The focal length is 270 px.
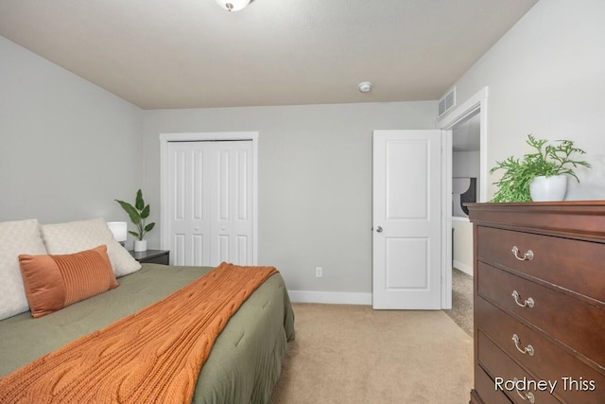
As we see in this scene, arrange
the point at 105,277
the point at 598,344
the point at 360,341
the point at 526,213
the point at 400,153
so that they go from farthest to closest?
the point at 400,153, the point at 360,341, the point at 105,277, the point at 526,213, the point at 598,344

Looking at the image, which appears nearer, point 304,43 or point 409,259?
point 304,43

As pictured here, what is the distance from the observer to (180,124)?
357 cm

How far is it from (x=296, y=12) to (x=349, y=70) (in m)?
0.90

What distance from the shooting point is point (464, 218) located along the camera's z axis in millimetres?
4945

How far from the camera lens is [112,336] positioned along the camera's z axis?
114 centimetres

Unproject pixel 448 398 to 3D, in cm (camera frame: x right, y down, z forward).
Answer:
(93, 126, 171)

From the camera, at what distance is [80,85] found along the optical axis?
8.66 ft

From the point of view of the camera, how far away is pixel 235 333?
48.6 inches

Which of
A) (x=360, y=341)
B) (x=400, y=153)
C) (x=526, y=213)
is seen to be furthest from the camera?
(x=400, y=153)

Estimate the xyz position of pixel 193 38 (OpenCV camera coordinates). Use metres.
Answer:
(-0.81, -1.22, 1.99)

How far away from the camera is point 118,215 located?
317 cm

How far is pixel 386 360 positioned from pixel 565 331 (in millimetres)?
1498

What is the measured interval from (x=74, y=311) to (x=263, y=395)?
3.65 ft

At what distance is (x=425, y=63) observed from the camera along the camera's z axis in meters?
2.36

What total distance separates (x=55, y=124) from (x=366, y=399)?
335 centimetres

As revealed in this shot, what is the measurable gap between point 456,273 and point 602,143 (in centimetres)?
391

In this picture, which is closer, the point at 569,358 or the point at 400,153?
the point at 569,358

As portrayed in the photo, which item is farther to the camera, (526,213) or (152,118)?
(152,118)

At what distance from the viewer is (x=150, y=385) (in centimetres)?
84

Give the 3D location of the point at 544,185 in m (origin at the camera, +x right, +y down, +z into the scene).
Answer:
(1.09, -0.07, 1.20)

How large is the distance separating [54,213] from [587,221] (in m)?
3.47

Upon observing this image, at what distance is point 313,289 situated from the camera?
11.1 feet
